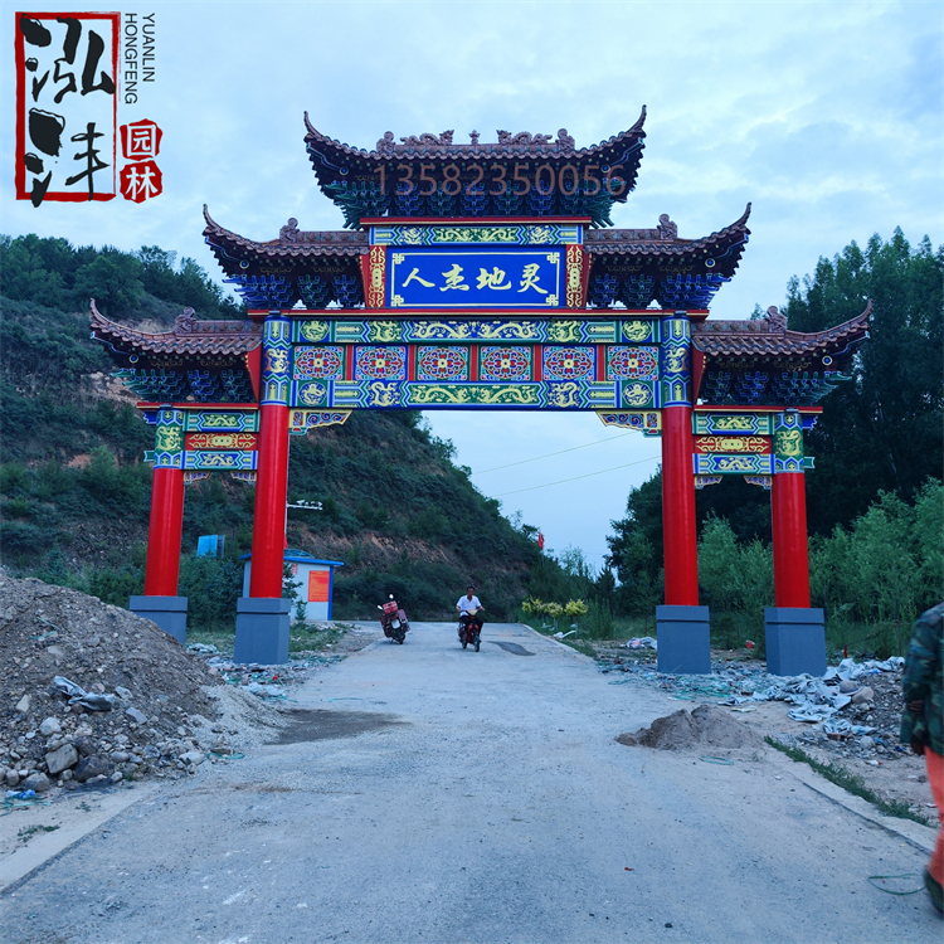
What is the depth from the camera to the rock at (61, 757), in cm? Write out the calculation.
Opposite edges: (46, 766), (77, 751)
Actual size across the view ≈ 20.3 cm
Apparent size = √((77 − 46)² + (766 − 751)²) = 34 px
Focal length ≈ 740 px
Distance = focal length × actual size ÷ apparent size = 740 × 20.3 ÷ 34 = 441.8 cm
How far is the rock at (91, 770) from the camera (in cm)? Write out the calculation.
Opposite edges: (74, 775), (106, 765)
Actual size across the view ≈ 20.3 cm
Apparent size = √((106 − 74)² + (775 − 765)²) = 34 px
Distance = focal length × actual size ÷ apparent size = 740 × 20.3 ÷ 34 = 441.8 cm
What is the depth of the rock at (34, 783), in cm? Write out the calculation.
Opposite edges: (20, 783), (52, 783)
Actual size across the view ≈ 18.3 cm
Apparent size = 52 − 20 = 32 px
Distance = focal length × actual size ÷ apparent size = 740 × 18.3 ÷ 32 = 423.2 cm
